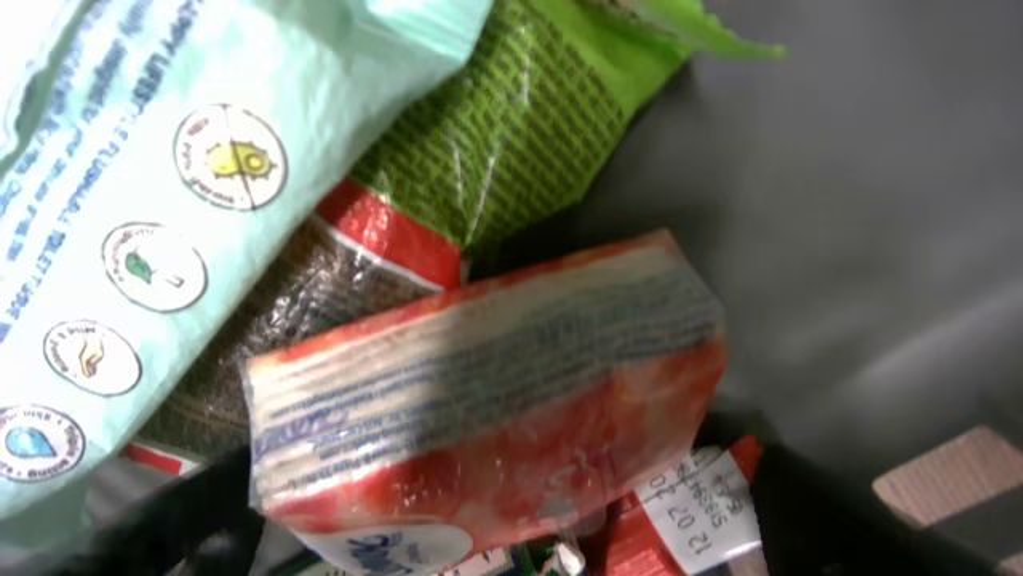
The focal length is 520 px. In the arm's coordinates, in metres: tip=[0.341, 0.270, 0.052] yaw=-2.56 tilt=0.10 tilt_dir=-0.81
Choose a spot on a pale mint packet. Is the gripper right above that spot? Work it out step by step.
Pale mint packet: at (208, 106)
Going straight down, the gripper lands at: (507, 473)
Error right in the image ≈ -0.034 m
Error up in the image ≈ 0.063 m
Image right, in the arm's axes = (cos(yaw), sin(yaw)) = (cos(-2.56), sin(-2.56)) = (-0.836, -0.549)
Image up, in the arm's axes = (-sin(yaw), cos(yaw)) = (0.549, -0.836)
Move = error right × image right + error up × image up = -0.034 × (-0.836, -0.549) + 0.063 × (0.549, -0.836) = (0.063, -0.034) m
Goal = tip + move = (0.341, 0.270) + (0.063, -0.034) = (0.404, 0.236) m
Distance to move = √(0.063² + (-0.034)²) = 0.072 m
Lined up (within 0.02 m)? 0.072 ≥ 0.02, so no
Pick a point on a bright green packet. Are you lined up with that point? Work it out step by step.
Bright green packet: at (488, 157)
Going straight down, the gripper lands at: (507, 473)
Error right in the image ≈ -0.003 m
Error up in the image ≈ 0.056 m
Image right, in the arm's axes = (cos(yaw), sin(yaw)) = (cos(-2.56), sin(-2.56)) = (-0.836, -0.549)
Image up, in the arm's axes = (-sin(yaw), cos(yaw)) = (0.549, -0.836)
Move = error right × image right + error up × image up = -0.003 × (-0.836, -0.549) + 0.056 × (0.549, -0.836) = (0.033, -0.045) m
Goal = tip + move = (0.341, 0.270) + (0.033, -0.045) = (0.374, 0.225) m
Distance to move = √(0.033² + (-0.045)²) = 0.056 m
Lined up (within 0.02 m)? 0.056 ≥ 0.02, so no
